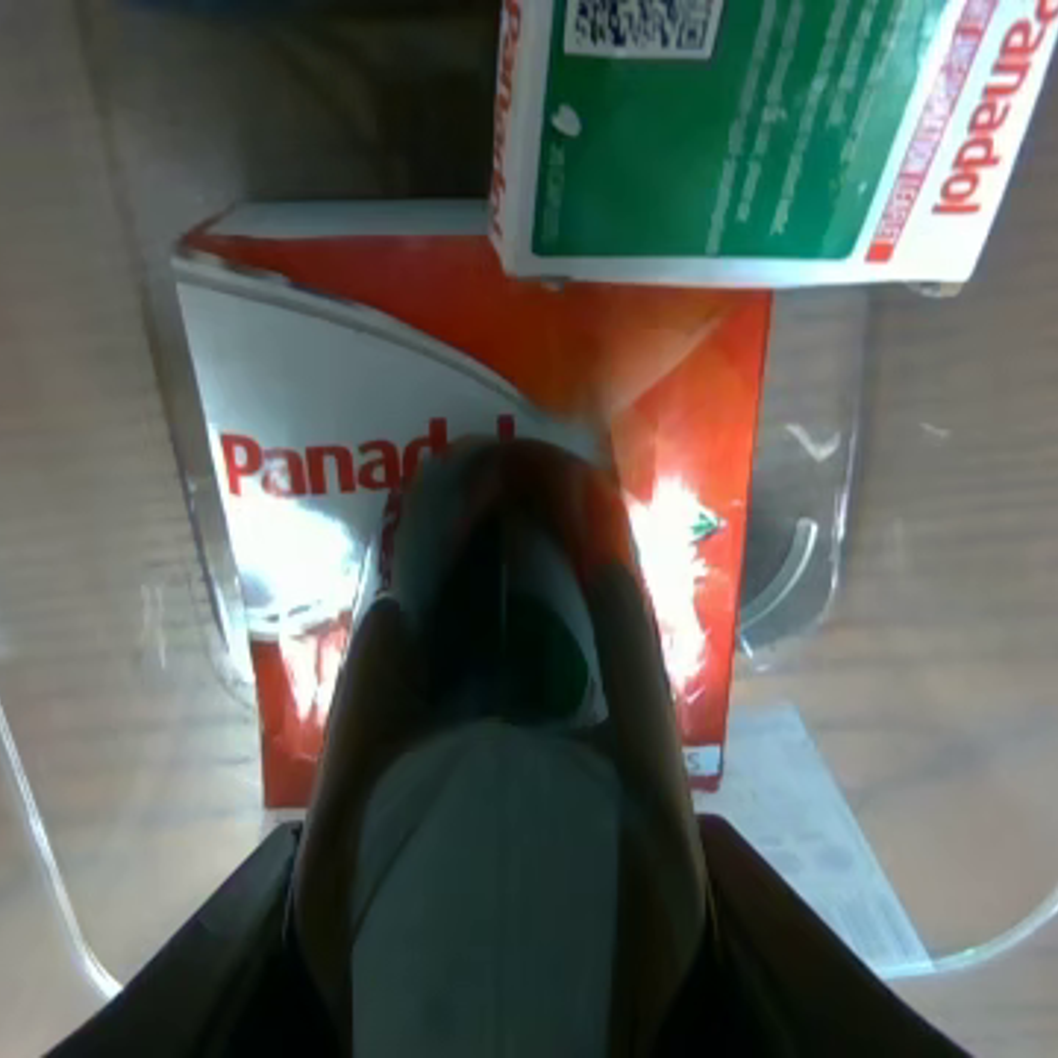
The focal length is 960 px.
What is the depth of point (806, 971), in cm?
6.4
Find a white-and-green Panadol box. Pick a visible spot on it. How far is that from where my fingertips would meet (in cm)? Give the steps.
Where the fingertips would meet: at (469, 869), depth ≈ 9.5 cm
White-and-green Panadol box: at (753, 142), depth ≈ 9.6 cm
Forward = object depth - fingertip depth = 9.6 - 9.5 = 0.1 cm
Right of the fingertips ≈ 2.9 cm
Down from the fingertips ≈ -7.3 cm
Straight-line distance = √(forward² + right² + down²) = √(0.1² + 2.9² + (-7.3)²) = 7.9 cm
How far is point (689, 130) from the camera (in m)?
0.095
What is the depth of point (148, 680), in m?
0.175
